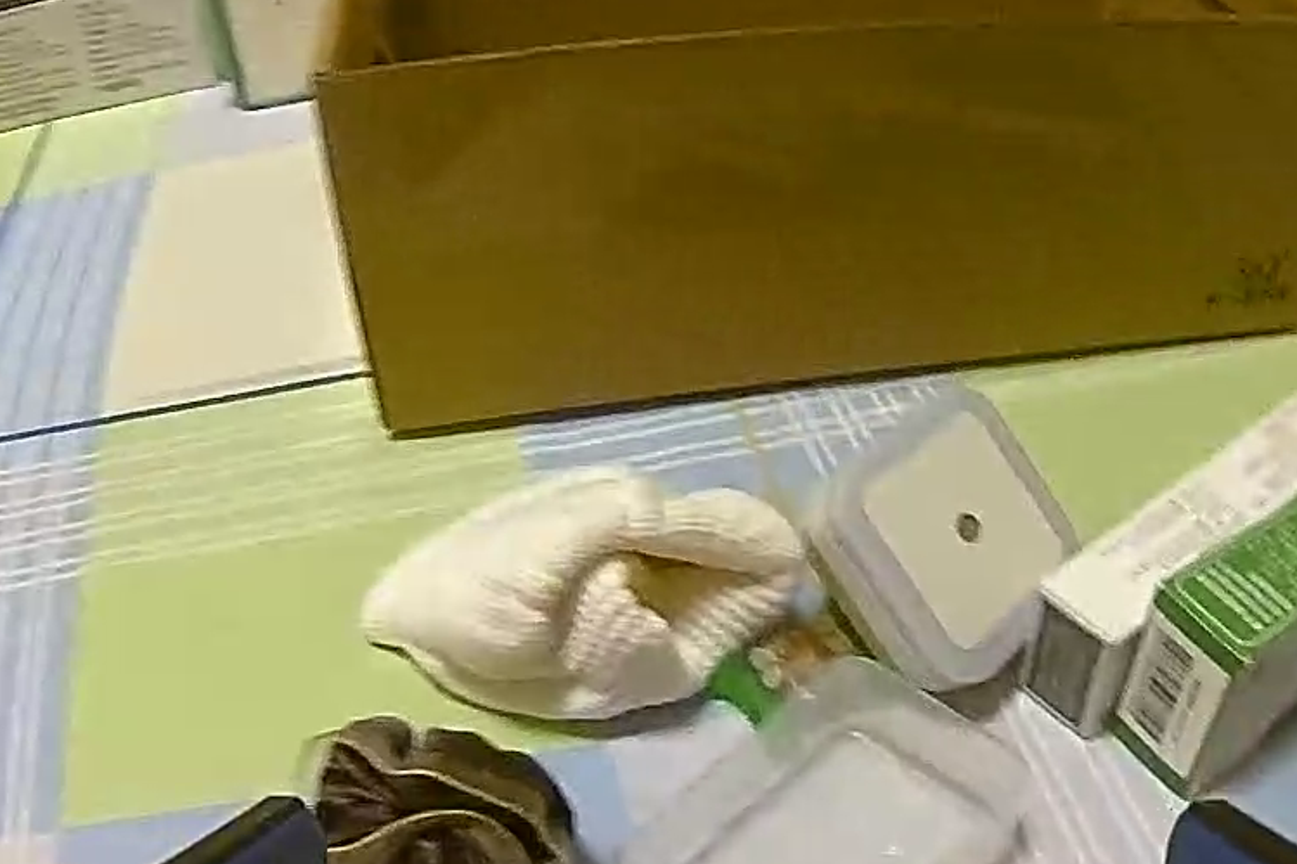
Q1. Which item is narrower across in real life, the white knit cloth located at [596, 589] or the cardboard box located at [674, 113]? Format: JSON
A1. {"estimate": "white knit cloth"}

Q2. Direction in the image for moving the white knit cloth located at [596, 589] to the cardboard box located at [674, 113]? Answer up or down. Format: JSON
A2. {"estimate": "up"}

